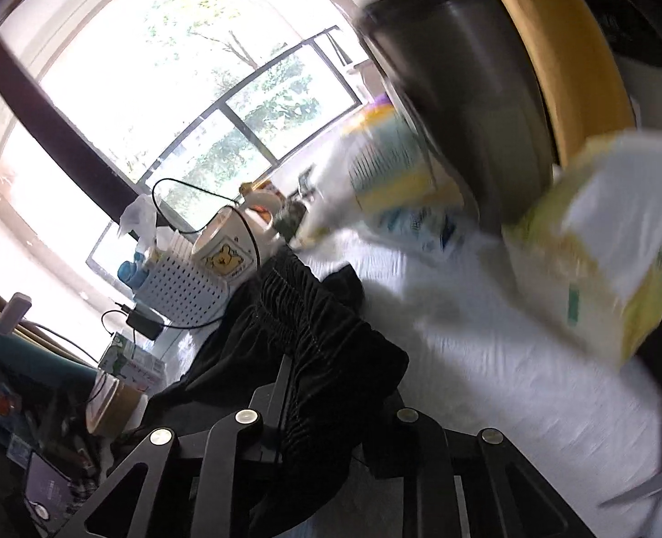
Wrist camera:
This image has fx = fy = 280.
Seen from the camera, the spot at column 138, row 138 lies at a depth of 1411 millimeters.
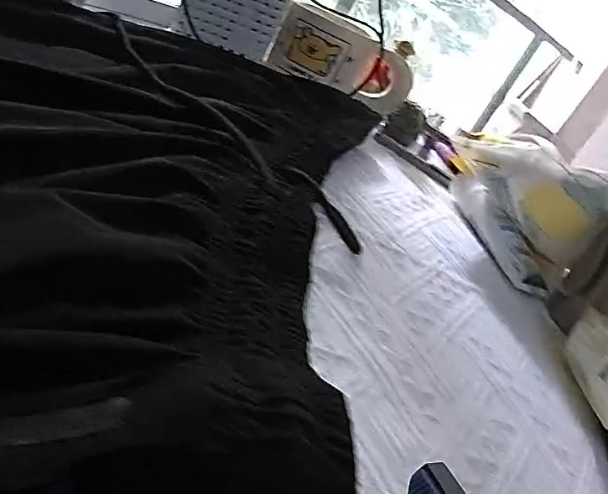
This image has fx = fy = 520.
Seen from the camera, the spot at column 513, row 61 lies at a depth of 2057 millimeters.
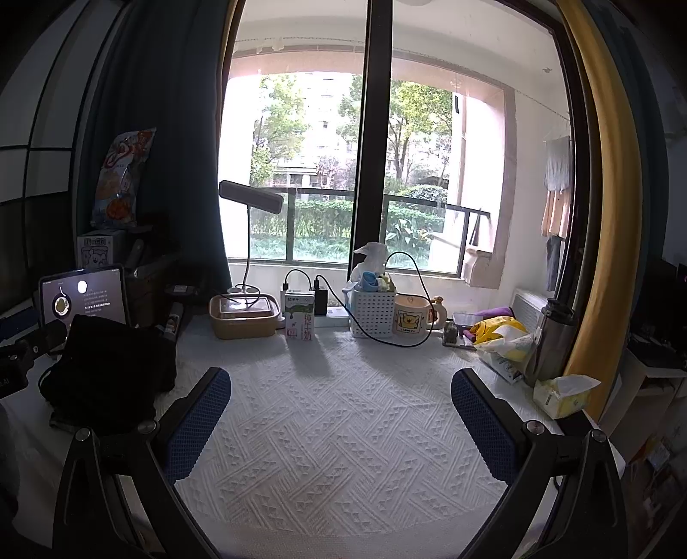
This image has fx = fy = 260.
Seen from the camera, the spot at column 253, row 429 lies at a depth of 329 millimeters.
